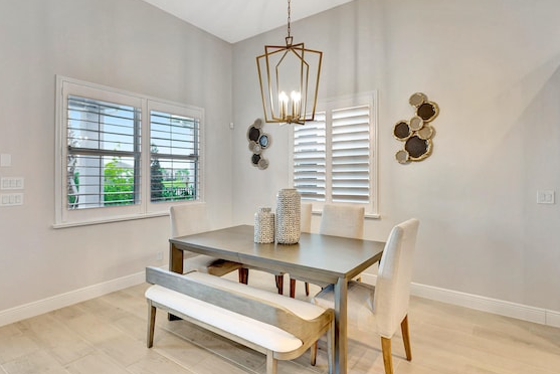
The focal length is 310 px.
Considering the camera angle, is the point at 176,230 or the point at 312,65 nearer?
the point at 176,230

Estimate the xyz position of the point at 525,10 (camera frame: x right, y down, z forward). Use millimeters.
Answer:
(2166, -1557, 2596)

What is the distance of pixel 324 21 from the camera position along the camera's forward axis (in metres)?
3.82

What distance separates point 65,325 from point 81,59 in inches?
98.6

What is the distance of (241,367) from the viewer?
7.04 ft

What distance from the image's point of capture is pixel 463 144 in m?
2.93

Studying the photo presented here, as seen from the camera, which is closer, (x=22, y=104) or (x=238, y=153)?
(x=22, y=104)

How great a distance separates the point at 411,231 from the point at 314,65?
9.08 ft

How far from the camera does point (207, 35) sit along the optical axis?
4.45 metres

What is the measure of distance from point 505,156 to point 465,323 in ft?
5.01

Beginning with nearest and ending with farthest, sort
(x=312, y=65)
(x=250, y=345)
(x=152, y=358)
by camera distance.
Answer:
(x=250, y=345)
(x=152, y=358)
(x=312, y=65)

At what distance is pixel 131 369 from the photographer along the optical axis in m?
2.15

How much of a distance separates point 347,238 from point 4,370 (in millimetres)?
2573

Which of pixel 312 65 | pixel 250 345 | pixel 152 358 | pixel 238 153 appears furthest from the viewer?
pixel 238 153

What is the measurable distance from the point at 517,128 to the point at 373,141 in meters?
1.32

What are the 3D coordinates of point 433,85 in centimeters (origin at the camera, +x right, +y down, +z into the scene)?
(157, -103, 307)

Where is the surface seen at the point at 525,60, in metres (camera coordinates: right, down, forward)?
(2.16, -1.11, 2.60)

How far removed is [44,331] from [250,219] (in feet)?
8.46

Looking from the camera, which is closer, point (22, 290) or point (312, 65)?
point (22, 290)

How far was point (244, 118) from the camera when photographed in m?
4.72

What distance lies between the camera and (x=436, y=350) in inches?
89.3

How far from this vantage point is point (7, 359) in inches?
91.2

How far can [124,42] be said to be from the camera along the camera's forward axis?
3.54 metres
